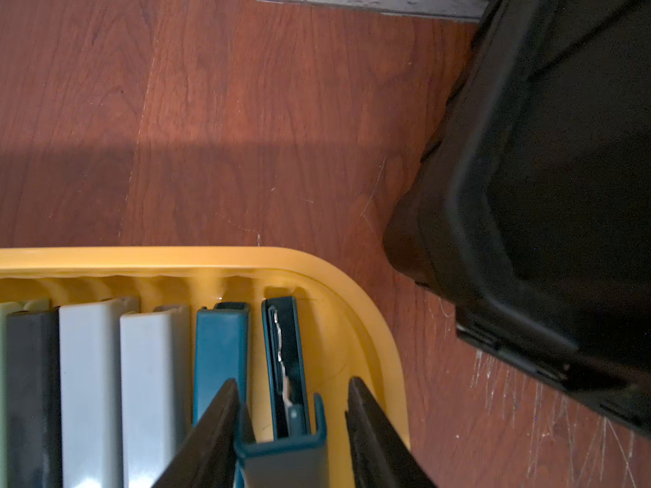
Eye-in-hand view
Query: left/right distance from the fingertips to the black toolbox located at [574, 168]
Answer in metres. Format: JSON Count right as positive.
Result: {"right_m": 0.048}
